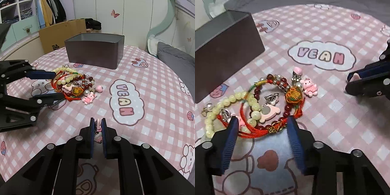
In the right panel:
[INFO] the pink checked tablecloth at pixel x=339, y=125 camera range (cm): 13
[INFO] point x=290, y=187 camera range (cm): 10
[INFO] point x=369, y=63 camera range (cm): 16
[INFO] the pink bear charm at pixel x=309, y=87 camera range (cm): 15
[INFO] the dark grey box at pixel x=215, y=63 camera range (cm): 16
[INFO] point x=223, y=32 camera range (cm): 14
